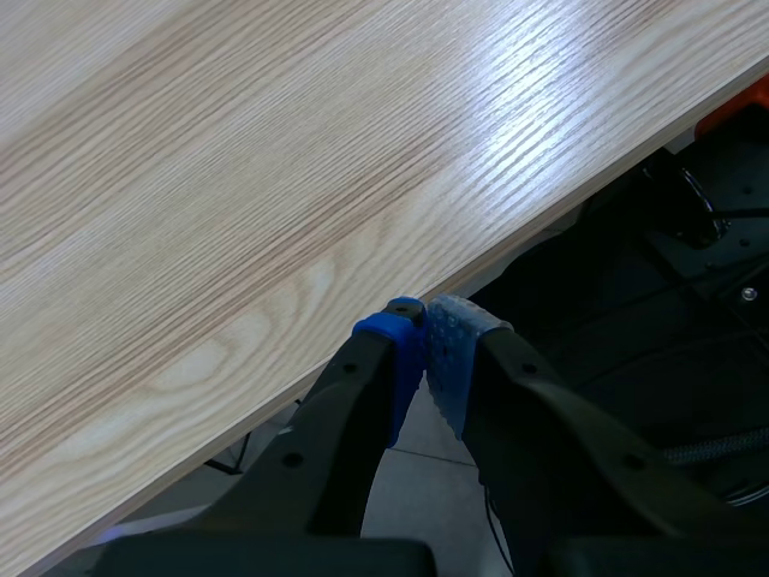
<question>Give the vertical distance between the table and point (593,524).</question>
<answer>approximately 3.2 inches</answer>
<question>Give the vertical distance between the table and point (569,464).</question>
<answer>approximately 3.1 inches</answer>
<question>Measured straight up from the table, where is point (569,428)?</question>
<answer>approximately 3.2 inches</answer>
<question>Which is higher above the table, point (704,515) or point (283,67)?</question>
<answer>point (704,515)</answer>
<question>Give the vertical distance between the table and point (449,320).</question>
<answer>approximately 2.0 inches</answer>
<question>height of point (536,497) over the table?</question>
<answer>approximately 2.7 inches</answer>
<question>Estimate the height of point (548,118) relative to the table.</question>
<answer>approximately 0.0 inches</answer>
